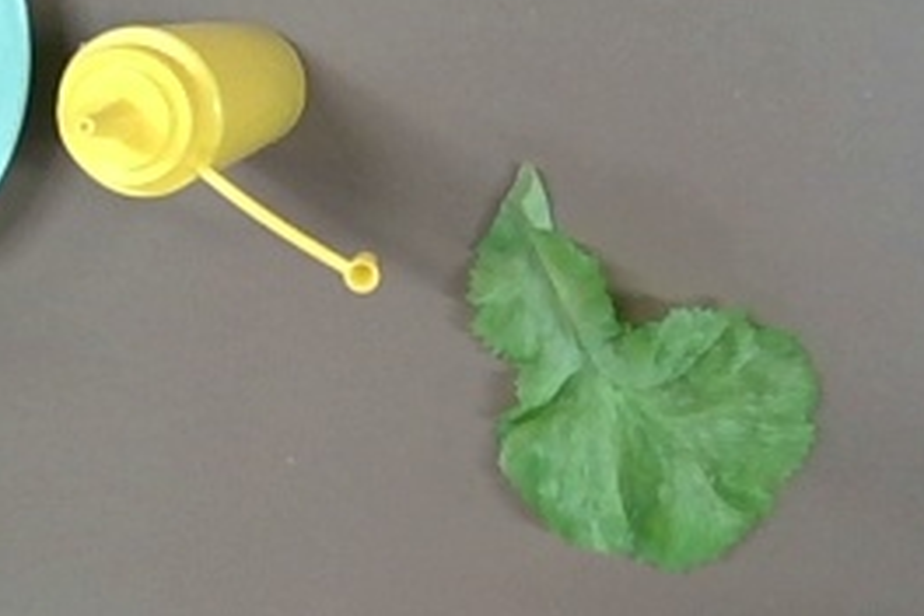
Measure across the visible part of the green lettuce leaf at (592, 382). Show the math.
Physical size ≈ 14.6 cm
Edge pixels: (467, 302), (776, 501)
Apparent size = √((776 - 467)² + (501 - 302)²) = 368 px
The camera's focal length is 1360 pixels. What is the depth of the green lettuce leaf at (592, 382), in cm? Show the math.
Distance = focal length × physical size / apparent size = 1360 × 14.6 / 368 = 54.0 cm
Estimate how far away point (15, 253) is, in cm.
53.9
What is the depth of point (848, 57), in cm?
50.0
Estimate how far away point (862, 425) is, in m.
0.535
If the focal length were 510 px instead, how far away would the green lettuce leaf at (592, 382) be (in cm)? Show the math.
Distance = focal length × physical size / apparent size = 510 × 14.6 / 368 = 20.2 cm
